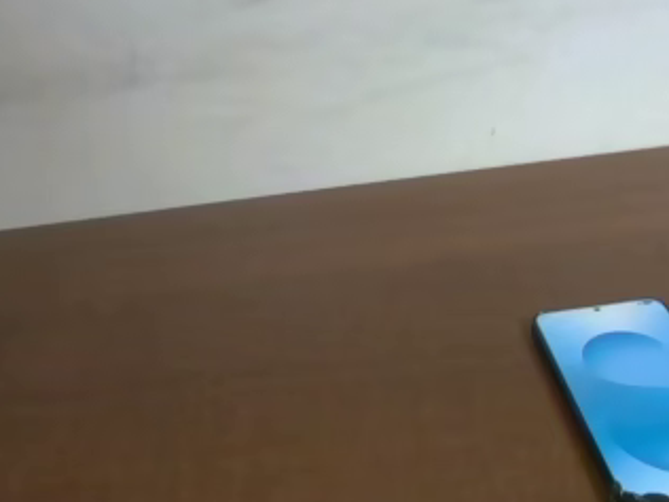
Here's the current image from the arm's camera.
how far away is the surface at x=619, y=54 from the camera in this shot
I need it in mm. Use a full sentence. From the viewpoint of this photo, the surface at x=619, y=54 is 583 mm away.
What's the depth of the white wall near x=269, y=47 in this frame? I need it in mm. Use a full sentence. In camera coordinates, the white wall near x=269, y=47 has a depth of 575 mm.
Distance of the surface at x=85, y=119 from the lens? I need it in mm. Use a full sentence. Relative to the camera, the surface at x=85, y=119 sits at a depth of 600 mm.
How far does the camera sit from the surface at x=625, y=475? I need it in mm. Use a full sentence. The photo places the surface at x=625, y=475 at a depth of 294 mm.
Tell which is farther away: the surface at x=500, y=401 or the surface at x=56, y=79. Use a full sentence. Of the surface at x=500, y=401 and the surface at x=56, y=79, the one with the larger depth is the surface at x=56, y=79.
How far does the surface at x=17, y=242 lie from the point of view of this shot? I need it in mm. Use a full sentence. In this image, the depth of the surface at x=17, y=242 is roughly 607 mm.
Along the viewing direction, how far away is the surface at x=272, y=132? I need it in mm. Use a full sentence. In camera coordinates, the surface at x=272, y=132 has a depth of 608 mm.
